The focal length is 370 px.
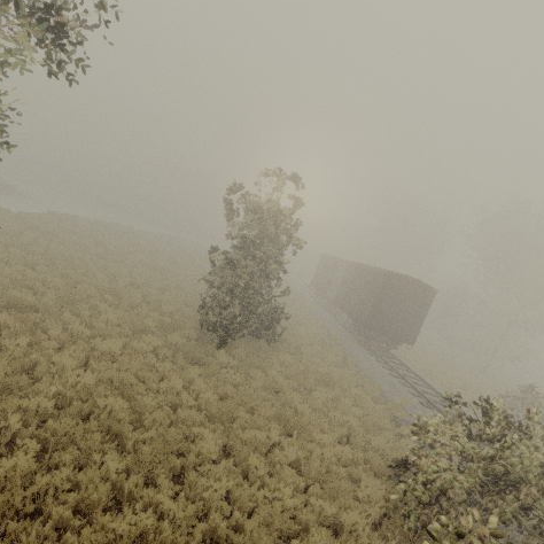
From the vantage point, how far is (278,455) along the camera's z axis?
820cm

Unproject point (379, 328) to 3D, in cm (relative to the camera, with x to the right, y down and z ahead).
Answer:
(645, 350, 2247)

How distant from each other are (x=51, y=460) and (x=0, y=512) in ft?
4.55

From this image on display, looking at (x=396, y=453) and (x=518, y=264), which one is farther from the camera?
(x=518, y=264)

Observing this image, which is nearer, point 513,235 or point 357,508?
point 357,508

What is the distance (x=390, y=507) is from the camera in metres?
7.30

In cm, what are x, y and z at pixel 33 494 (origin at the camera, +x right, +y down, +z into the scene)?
(-358, 335, 520)

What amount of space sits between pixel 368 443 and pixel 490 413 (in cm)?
410

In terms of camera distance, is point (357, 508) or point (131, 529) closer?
point (131, 529)

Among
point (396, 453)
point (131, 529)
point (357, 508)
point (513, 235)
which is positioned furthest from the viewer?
point (513, 235)

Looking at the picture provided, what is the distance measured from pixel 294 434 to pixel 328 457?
104cm

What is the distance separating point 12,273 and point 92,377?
30.1ft

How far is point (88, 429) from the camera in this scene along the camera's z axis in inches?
264

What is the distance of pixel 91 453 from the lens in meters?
6.11

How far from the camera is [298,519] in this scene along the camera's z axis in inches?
257

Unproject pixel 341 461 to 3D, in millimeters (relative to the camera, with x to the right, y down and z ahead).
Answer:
(1782, 4936, 9400)

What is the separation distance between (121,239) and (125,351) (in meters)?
23.4

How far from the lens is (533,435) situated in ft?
23.8

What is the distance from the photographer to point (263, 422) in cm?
935

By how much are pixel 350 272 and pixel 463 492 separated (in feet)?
72.3

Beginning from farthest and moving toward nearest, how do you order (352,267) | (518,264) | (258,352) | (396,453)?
(518,264)
(352,267)
(258,352)
(396,453)
